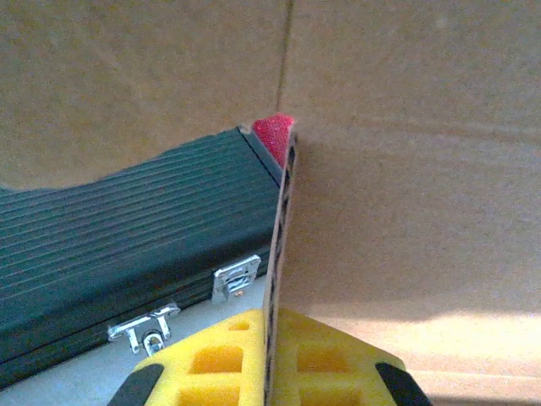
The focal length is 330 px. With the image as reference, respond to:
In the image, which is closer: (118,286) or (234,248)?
(118,286)

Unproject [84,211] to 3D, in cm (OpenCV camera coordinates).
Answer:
(-8.6, 0.3, 15.8)

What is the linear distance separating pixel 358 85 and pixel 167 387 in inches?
2.39

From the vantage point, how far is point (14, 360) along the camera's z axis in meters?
0.14

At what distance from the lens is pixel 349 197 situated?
0.07 meters

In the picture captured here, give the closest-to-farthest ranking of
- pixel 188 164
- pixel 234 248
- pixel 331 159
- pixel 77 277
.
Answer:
pixel 331 159 → pixel 77 277 → pixel 234 248 → pixel 188 164

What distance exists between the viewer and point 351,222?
0.261 feet

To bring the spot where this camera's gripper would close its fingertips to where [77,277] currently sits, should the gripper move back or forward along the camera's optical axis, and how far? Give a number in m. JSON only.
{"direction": "forward", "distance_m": 0.046}

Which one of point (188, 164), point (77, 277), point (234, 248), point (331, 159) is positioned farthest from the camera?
point (188, 164)

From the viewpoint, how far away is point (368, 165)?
0.223 feet

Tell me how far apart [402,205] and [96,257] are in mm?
128

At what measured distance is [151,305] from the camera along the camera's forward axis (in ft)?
0.53

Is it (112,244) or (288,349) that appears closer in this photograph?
(288,349)

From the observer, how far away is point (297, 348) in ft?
0.23

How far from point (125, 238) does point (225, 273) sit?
51 mm

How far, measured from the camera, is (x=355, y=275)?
3.77 inches

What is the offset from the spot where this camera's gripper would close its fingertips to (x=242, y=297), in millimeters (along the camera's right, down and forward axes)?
(-16, 25, 122)

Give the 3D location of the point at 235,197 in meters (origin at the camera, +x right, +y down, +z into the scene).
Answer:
(-0.016, -0.004, 0.179)

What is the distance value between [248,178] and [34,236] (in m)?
0.11

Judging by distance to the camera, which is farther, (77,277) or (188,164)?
(188,164)

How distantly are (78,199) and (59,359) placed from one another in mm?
78

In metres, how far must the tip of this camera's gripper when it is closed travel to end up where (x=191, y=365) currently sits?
0.03

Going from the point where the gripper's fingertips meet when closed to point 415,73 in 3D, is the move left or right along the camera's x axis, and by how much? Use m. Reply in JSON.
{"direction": "right", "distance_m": 0.024}

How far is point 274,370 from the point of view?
0.06m

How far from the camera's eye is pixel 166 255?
0.500ft

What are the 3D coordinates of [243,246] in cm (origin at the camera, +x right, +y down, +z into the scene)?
(-1.2, 2.2, 16.9)
